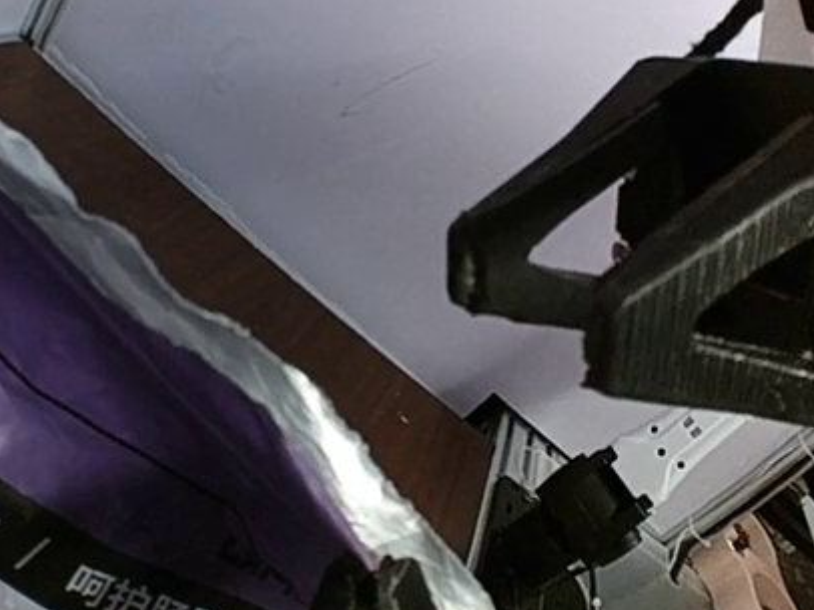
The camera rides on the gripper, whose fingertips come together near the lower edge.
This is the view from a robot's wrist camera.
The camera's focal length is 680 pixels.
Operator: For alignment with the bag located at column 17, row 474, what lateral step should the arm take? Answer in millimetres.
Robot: 62 mm left
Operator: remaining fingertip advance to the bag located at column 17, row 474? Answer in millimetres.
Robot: Approximately 13 mm
